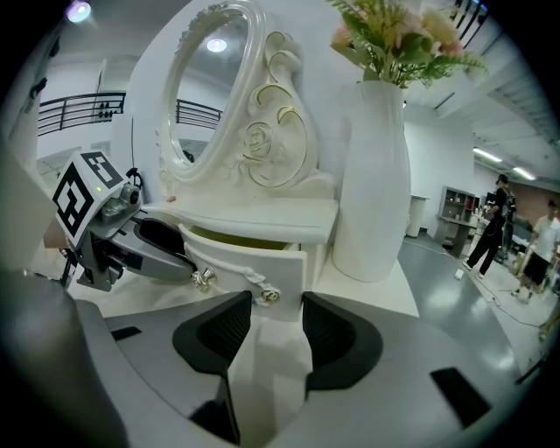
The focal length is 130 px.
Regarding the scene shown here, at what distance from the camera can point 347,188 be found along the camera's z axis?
16.1cm

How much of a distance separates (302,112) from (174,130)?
1.811ft

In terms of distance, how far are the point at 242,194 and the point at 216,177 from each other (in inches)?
3.65

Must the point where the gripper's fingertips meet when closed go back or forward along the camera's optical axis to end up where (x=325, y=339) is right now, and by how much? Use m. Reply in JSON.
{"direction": "back", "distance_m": 0.042}

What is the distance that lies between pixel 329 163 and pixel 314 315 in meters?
0.219

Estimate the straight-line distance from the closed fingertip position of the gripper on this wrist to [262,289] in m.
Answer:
0.010

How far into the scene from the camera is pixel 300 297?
96 millimetres

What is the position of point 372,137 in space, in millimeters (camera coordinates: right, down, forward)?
(106, -99, 111)

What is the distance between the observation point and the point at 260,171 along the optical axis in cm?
22.8

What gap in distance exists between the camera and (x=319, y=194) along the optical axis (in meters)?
0.196

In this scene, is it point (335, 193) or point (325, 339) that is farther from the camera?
point (335, 193)

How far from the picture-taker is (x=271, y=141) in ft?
0.605

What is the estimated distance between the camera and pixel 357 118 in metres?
0.119

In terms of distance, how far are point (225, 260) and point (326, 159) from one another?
0.215 metres

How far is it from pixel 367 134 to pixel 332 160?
0.280 feet

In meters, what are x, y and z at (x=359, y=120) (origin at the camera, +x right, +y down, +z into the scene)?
(0.098, -0.127, 0.117)

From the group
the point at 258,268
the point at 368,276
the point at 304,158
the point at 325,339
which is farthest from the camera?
the point at 304,158

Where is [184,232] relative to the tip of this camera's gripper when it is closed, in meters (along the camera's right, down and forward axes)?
(-0.096, -0.048, 0.023)

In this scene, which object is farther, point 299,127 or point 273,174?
point 273,174

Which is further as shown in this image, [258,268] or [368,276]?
[368,276]

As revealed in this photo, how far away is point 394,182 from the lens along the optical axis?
111 millimetres

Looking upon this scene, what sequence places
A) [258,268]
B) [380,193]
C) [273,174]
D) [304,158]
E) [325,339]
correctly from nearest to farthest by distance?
[325,339] → [258,268] → [380,193] → [304,158] → [273,174]

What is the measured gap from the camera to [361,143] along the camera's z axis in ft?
0.412

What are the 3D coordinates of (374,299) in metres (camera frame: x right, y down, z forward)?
(0.114, 0.085, 0.123)

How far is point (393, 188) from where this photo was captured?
0.372 feet

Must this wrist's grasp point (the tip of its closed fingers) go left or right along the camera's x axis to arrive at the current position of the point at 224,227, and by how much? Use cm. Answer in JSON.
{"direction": "left", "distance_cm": 4.0}

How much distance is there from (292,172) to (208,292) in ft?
0.652
